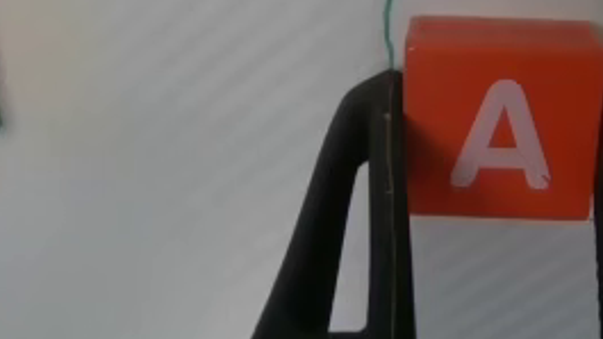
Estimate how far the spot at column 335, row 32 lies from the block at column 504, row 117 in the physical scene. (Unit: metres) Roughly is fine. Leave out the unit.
0.03

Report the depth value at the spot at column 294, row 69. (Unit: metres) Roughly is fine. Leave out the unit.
0.13

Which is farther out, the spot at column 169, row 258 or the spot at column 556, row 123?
spot at column 169, row 258

